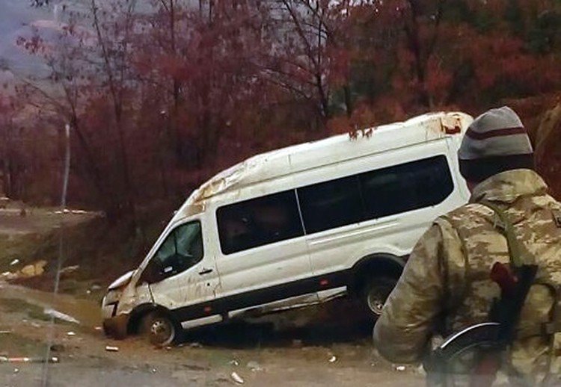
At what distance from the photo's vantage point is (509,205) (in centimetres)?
307

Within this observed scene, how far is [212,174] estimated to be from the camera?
19.7 meters

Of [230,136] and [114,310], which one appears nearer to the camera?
[114,310]

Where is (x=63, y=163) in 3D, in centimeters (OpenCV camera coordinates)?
(-419, -57, 2189)

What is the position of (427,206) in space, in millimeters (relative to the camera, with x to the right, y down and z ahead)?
(1821, 162, 14031)

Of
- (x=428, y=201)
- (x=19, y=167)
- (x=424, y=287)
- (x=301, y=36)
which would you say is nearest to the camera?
(x=424, y=287)

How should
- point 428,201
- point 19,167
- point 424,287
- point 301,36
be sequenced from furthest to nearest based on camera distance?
point 19,167 > point 301,36 > point 428,201 > point 424,287

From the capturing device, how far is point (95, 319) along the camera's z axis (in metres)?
17.8

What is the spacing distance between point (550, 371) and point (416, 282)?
0.44m

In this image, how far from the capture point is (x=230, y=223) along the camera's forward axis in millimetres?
14836

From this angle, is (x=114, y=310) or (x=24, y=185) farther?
(x=24, y=185)

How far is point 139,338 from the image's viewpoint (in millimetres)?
15211

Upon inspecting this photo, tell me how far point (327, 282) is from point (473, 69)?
15.7 feet

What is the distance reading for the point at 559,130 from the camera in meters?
16.9

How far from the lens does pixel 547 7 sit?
59.2 feet

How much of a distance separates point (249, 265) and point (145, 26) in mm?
10236

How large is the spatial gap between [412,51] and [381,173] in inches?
161

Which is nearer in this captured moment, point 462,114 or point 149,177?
point 462,114

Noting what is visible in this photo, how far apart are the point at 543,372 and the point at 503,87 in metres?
14.4

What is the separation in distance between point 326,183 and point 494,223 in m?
11.3

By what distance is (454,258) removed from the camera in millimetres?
2959

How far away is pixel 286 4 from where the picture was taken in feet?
66.9

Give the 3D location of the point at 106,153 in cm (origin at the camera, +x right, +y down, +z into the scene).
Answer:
(-368, -85, 2400)
